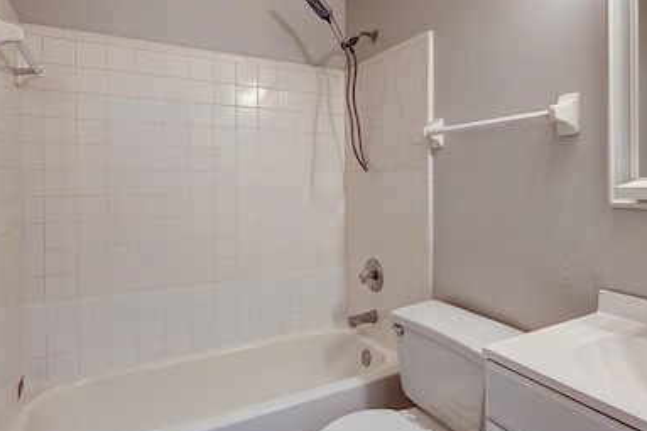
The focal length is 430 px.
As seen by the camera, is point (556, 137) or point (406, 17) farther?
point (406, 17)

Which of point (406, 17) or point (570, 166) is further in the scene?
point (406, 17)

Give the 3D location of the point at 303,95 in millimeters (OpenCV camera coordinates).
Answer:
(-95, -666, 2337)

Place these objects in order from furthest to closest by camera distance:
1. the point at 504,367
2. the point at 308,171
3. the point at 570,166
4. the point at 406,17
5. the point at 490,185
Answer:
the point at 308,171 > the point at 406,17 > the point at 490,185 > the point at 570,166 > the point at 504,367

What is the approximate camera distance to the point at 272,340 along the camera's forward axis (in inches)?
91.6

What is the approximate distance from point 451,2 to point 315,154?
1095 millimetres

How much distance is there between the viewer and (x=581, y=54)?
113 centimetres

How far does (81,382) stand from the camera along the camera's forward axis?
6.57 ft

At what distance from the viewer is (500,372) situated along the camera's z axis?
0.96m

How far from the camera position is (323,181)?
244 centimetres

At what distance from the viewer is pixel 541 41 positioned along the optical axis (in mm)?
1253

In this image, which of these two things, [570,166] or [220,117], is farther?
[220,117]

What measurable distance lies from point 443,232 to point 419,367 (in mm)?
538

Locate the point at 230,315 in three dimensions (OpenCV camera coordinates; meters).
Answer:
(-0.44, 0.48, 2.28)

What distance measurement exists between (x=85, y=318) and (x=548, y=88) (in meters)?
2.05

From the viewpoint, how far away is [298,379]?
2.33 m

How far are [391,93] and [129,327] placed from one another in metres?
1.60

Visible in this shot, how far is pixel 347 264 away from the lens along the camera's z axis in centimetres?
250

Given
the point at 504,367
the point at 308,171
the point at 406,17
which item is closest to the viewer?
the point at 504,367

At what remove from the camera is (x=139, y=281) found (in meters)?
2.11

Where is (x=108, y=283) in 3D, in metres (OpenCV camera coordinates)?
(-0.91, 0.28, 2.06)

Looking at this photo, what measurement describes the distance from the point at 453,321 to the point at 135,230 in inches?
57.2

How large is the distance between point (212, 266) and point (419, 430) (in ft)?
4.10
